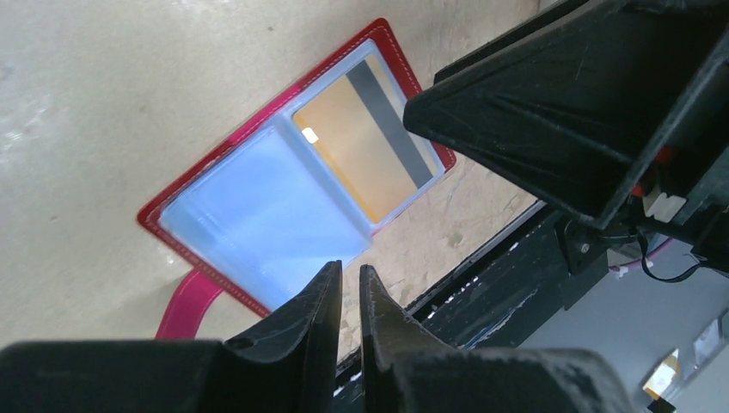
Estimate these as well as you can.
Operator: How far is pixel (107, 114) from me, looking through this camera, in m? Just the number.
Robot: 0.156
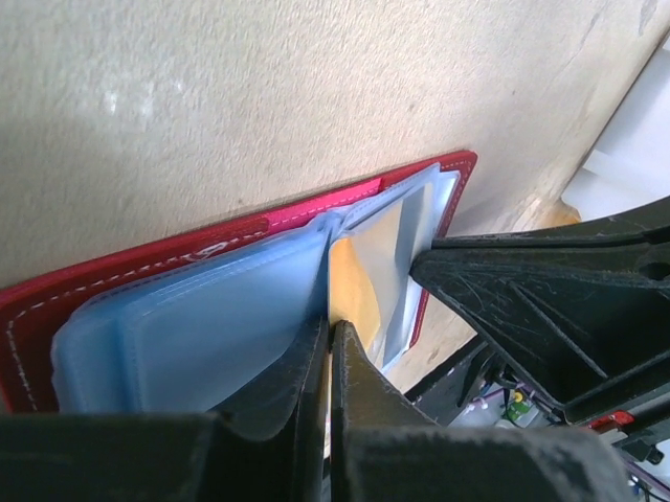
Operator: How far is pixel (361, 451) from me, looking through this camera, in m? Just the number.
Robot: 0.033
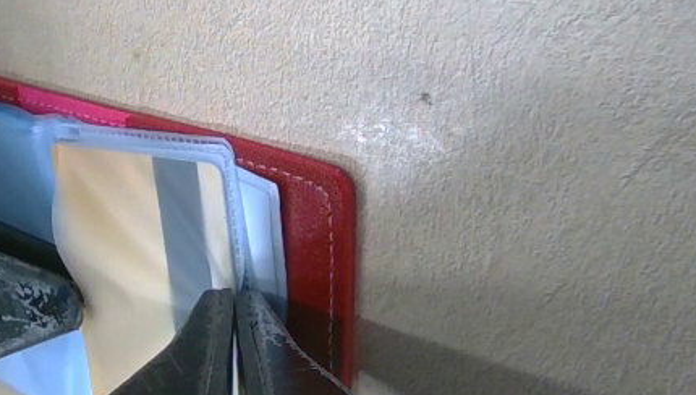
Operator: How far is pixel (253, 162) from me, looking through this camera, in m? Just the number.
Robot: 0.137
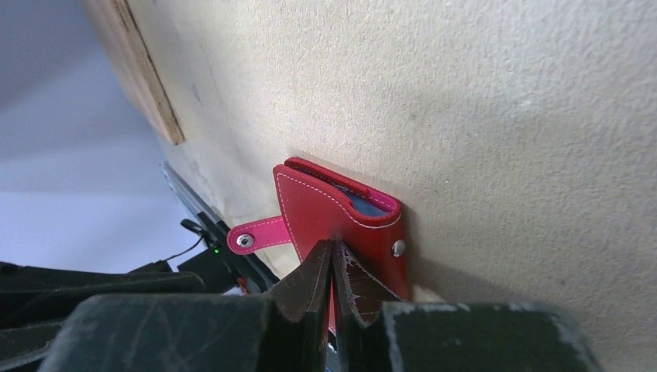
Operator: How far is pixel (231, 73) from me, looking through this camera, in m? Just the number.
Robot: 0.182
